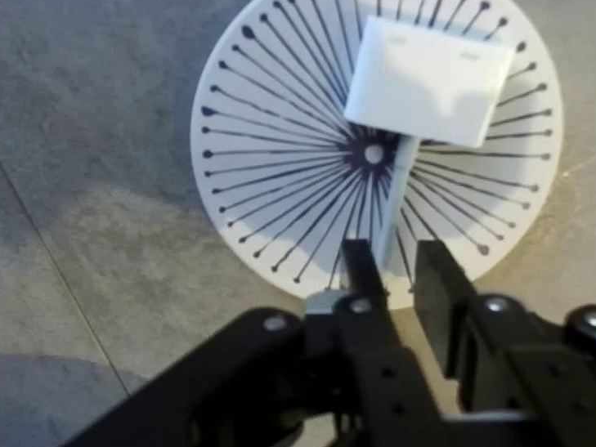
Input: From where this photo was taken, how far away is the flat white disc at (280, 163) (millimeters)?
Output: 169 mm
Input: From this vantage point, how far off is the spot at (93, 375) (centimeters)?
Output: 21.4 cm
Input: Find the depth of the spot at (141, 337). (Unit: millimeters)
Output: 206 mm
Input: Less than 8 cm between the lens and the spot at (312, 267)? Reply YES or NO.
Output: NO
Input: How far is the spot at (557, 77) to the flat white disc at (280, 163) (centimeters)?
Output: 8.0 cm
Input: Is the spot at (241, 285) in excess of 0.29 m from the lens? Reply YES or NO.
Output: NO
